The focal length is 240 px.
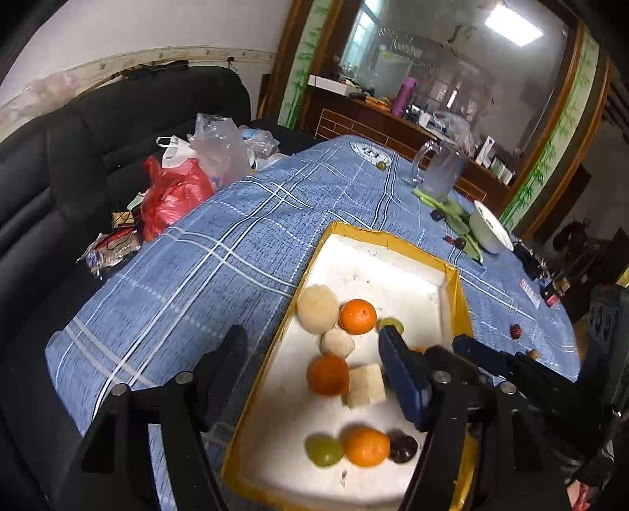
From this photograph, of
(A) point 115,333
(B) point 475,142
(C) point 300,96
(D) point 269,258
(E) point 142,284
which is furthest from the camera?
(C) point 300,96

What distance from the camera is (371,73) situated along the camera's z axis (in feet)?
3.42

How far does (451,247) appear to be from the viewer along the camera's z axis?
1.278ft

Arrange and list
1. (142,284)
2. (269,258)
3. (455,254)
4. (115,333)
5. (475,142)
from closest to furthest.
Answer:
(115,333) → (142,284) → (269,258) → (455,254) → (475,142)

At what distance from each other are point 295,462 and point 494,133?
1531 millimetres

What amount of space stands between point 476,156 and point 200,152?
3.942 ft

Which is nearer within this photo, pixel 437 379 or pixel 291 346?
pixel 437 379

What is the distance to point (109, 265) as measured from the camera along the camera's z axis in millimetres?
502

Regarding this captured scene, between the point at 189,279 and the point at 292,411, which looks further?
the point at 189,279

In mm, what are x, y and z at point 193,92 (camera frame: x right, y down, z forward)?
(-505, -722, 731)

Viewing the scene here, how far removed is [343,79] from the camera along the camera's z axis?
3.410 feet

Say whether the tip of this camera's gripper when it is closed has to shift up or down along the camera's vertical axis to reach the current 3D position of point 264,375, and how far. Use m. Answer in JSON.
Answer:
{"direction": "down", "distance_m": 0.050}

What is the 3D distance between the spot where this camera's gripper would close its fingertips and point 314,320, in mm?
78

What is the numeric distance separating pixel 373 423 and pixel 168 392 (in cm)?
17.6

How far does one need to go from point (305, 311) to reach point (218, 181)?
22.69 inches

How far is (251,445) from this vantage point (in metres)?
0.14

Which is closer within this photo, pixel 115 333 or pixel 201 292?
pixel 115 333

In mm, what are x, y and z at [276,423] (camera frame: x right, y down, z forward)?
(-28, 121, 155)

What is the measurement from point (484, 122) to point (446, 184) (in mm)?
931

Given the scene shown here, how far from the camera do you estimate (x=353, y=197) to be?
0.40m

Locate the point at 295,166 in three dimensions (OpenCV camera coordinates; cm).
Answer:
(-3.2, -17.7, 41.0)

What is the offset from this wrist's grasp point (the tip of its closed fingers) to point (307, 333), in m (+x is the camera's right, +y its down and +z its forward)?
(-0.005, 0.028, 0.086)

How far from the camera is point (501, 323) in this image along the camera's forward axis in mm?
310

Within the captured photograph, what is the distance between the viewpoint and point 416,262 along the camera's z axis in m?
0.30

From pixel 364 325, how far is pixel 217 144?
609mm

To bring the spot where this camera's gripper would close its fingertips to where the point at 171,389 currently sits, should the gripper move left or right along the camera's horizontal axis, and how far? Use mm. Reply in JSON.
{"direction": "left", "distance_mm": 49}

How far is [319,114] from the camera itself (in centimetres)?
113.5
